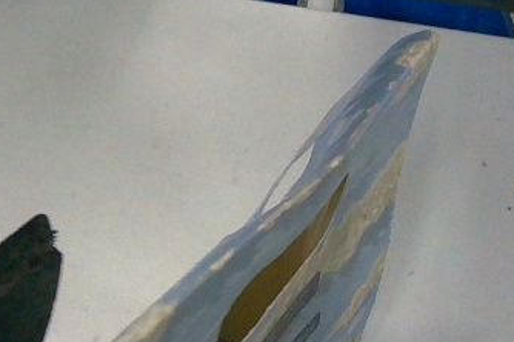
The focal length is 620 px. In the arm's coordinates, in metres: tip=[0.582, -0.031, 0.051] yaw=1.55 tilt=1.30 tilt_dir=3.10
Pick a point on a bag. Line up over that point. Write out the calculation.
Bag: at (307, 331)
Going straight down, the gripper lands at: (281, 317)
Offset right in the image ≈ 0.009 m
Offset up in the image ≈ 0.008 m (measured parallel to the ground, though from here the point appears below the landing spot)
Image right, in the arm's axes = (cos(yaw), sin(yaw)) = (cos(1.55), sin(1.55)) = (0.021, 1.000)
Image up, in the arm's axes = (-sin(yaw), cos(yaw)) = (-1.000, 0.021)
Move = offset right * image right + offset up * image up = 0.009 * (0.021, 1.000) + 0.008 * (-1.000, 0.021) = (-0.008, 0.009) m
New position = tip + move = (0.582, -0.031) + (-0.008, 0.009) = (0.574, -0.022) m
Distance to move = sqrt((-0.008)^2 + 0.009^2) = 0.012 m
Already lined up (within 0.02 m)? 0.012 < 0.02, so yes
